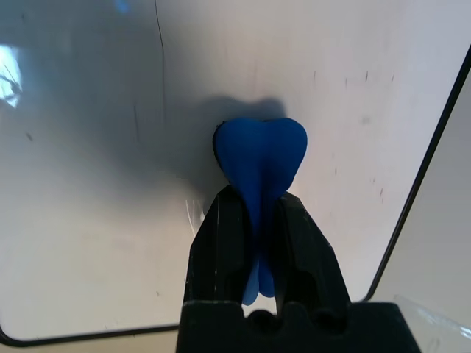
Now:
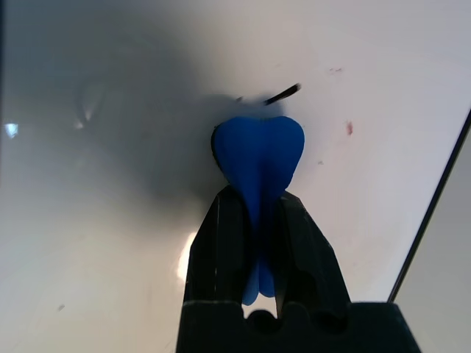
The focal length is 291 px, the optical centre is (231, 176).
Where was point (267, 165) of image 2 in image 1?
moved
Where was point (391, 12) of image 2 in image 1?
out of view
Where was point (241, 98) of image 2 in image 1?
moved
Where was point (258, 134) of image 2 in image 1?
moved
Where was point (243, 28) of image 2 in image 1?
out of view
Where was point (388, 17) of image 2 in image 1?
out of view
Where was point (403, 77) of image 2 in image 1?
out of view
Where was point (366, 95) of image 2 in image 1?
out of view
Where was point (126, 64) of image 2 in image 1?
out of view
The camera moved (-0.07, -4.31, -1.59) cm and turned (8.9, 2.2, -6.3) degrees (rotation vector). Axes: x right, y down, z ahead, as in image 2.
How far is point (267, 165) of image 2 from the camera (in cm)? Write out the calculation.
In image 1: it moved, so can't triangulate
Estimated depth ≈ 10.8 cm
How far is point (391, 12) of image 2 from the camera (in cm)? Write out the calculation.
In image 1: out of view, so can't triangulate
Estimated depth ≈ 12.3 cm
